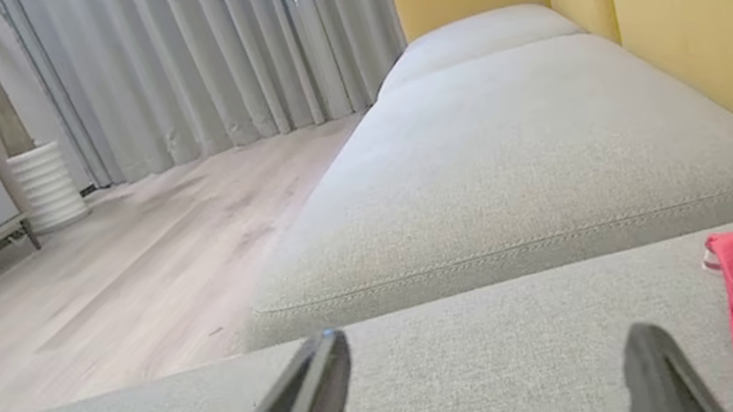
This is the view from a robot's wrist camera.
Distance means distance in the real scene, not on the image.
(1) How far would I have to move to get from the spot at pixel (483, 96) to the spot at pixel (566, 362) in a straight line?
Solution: Approximately 78.8 centimeters
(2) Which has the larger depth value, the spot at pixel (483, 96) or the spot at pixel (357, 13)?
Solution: The spot at pixel (357, 13)
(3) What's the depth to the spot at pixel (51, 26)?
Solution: Approximately 395.6 centimeters
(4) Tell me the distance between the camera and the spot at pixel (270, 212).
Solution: Approximately 238.0 centimeters
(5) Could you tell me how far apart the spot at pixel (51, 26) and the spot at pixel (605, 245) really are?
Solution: Approximately 396.1 centimeters
